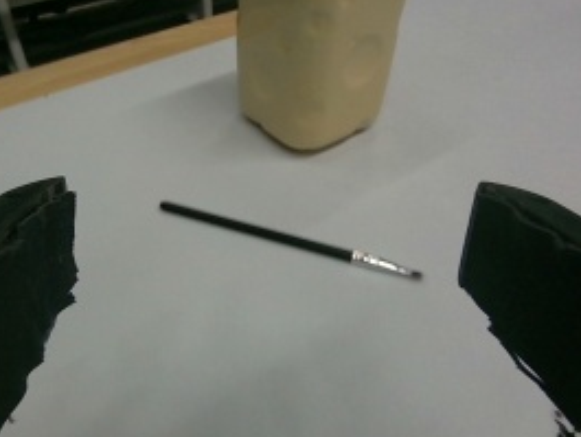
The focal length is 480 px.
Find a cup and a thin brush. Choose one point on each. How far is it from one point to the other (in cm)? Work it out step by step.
Cup: at (321, 38), depth ≈ 26.2 cm
Thin brush: at (288, 242), depth ≈ 26.3 cm
Gap in the image plane ≈ 11.4 cm
Depth gap = 26.3 - 26.2 = 0.1 cm
Total distance = √(gap in the image plane² + depth gap²) = √(11.4² + 0.1²) = 11.4 cm
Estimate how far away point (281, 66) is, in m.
0.29
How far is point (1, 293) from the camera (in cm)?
7.0
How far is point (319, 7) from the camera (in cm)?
25.1
